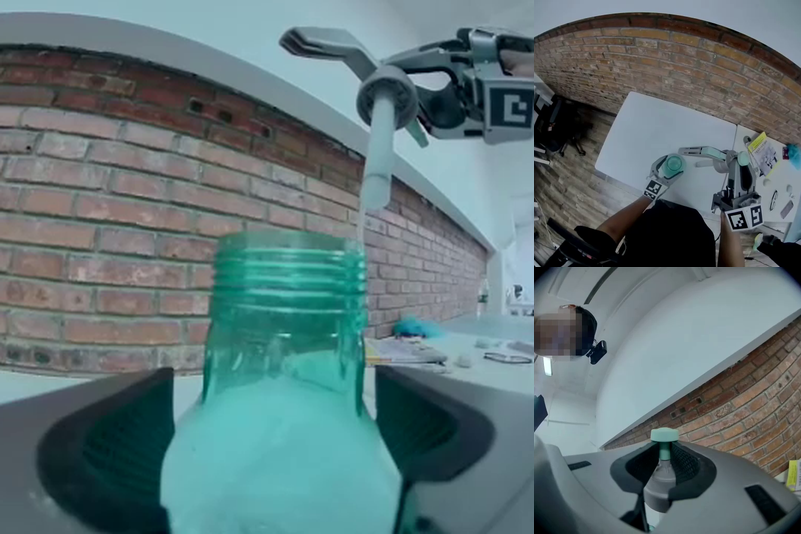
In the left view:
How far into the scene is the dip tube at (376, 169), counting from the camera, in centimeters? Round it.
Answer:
16
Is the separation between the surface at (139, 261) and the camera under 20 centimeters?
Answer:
no
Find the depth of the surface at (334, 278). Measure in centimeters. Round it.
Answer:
8
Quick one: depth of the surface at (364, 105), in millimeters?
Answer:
202
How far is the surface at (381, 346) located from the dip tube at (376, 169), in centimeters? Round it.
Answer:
61
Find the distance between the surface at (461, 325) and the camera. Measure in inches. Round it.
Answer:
40
